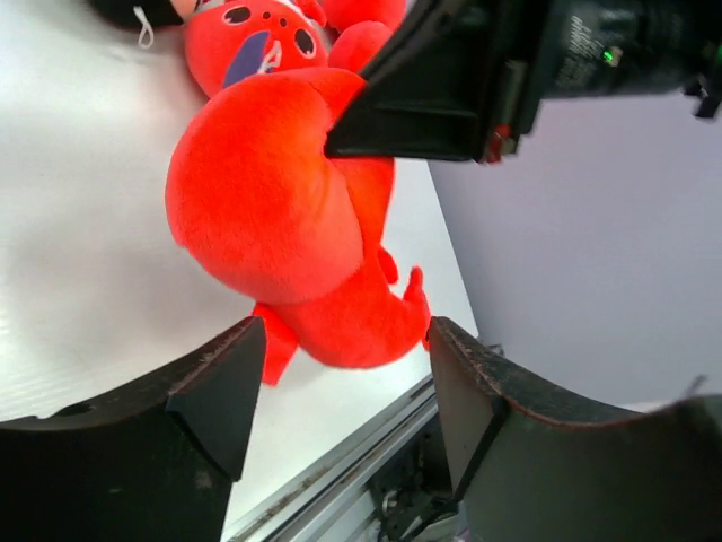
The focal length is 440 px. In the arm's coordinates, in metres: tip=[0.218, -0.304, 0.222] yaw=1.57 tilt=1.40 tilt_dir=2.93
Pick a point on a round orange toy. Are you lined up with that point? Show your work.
Round orange toy: pixel (239, 38)
Going straight down, the gripper lands at: (97, 392)
Offset right in the picture ≈ 0.011 m
Offset up in the picture ≈ 0.252 m
Picture right, in the arm's axes = (cos(yaw), sin(yaw)) = (cos(1.57), sin(1.57)) = (0.001, 1.000)
Picture up, in the arm's axes = (-sin(yaw), cos(yaw)) = (-1.000, 0.001)
Move = offset right × picture right + offset up × picture up = 0.011 × (0.001, 1.000) + 0.252 × (-1.000, 0.001) = (-0.252, 0.011) m
Goal = tip + move = (0.218, -0.304) + (-0.252, 0.011) = (-0.034, -0.293) m
Length of the move = √((-0.252)² + 0.011²) = 0.252 m
Lined up (within 0.02 m)? 0.252 ≥ 0.02, so no
